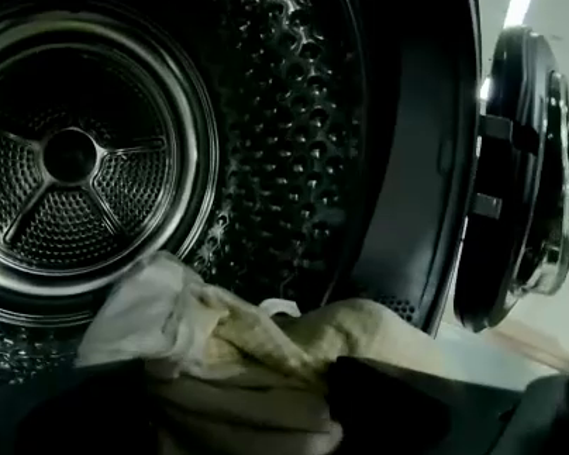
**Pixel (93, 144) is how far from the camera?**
0.269 m

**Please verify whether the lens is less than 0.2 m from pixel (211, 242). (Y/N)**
N

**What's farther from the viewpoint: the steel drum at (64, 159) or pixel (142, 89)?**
Pixel (142, 89)

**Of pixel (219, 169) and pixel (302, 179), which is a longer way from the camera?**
Pixel (219, 169)

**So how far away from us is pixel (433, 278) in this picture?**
0.163 m

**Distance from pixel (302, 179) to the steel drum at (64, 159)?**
0.400 m

